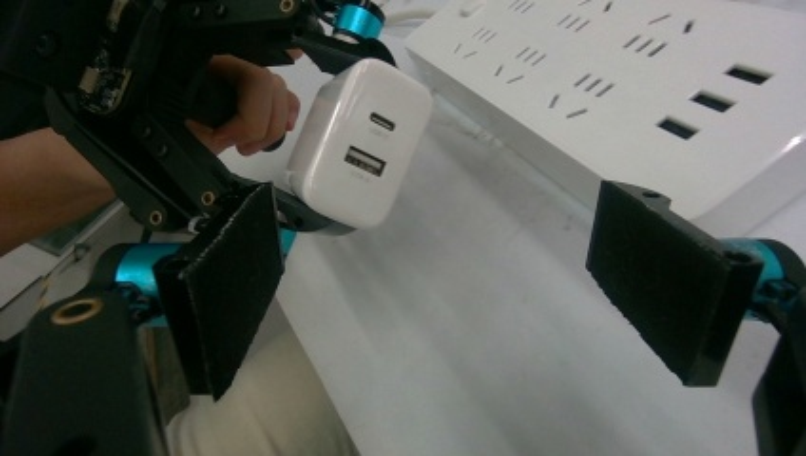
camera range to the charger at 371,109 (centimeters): 11.8
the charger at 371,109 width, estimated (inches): 1.4
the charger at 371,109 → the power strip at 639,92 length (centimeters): 10.4
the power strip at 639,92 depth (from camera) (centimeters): 15.2
